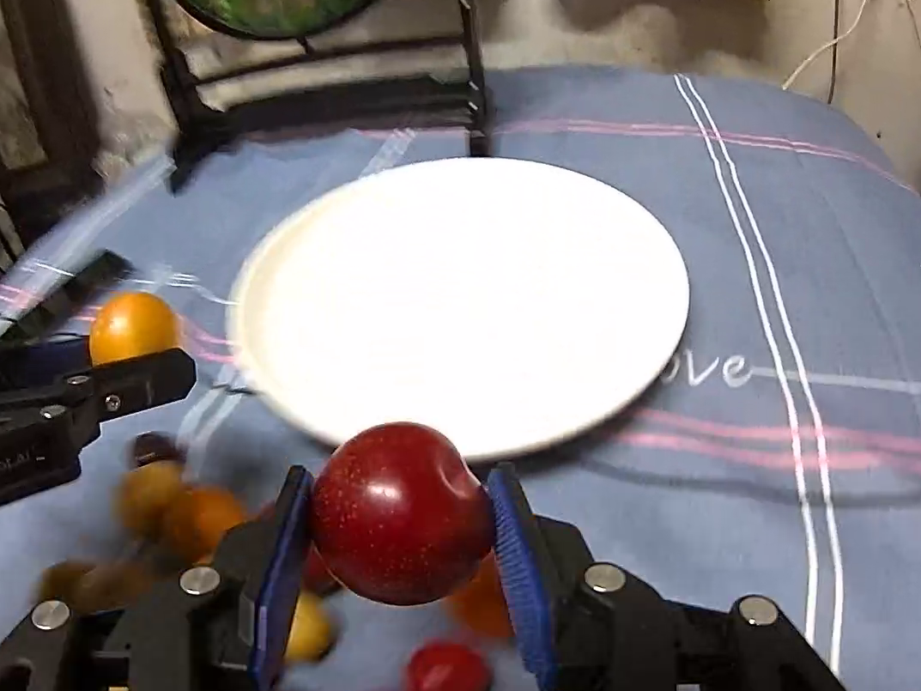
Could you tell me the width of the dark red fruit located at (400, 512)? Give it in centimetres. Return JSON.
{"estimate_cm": 3.7}

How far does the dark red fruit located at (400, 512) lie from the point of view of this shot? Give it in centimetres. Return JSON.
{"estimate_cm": 9.9}

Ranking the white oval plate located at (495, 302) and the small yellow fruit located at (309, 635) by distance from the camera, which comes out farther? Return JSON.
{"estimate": "white oval plate"}

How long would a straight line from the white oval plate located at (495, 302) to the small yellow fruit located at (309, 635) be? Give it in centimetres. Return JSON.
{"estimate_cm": 20.7}

